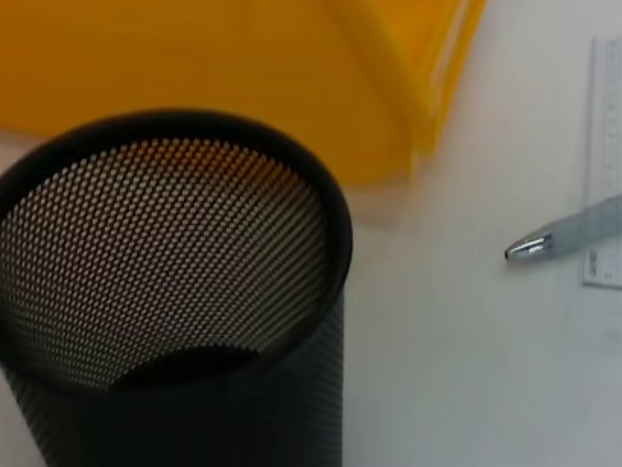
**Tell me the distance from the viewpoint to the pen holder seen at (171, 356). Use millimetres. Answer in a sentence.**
From the viewpoint of this photo, the pen holder seen at (171, 356) is 283 millimetres away.

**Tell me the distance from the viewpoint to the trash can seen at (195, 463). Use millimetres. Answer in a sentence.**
From the viewpoint of this photo, the trash can seen at (195, 463) is 189 millimetres away.

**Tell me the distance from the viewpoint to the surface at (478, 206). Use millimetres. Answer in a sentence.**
From the viewpoint of this photo, the surface at (478, 206) is 344 millimetres away.

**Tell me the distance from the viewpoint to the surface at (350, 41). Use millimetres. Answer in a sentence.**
From the viewpoint of this photo, the surface at (350, 41) is 281 millimetres away.

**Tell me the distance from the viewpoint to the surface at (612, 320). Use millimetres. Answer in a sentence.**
From the viewpoint of this photo, the surface at (612, 320) is 306 millimetres away.

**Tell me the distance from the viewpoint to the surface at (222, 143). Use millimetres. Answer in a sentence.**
From the viewpoint of this photo, the surface at (222, 143) is 223 millimetres away.

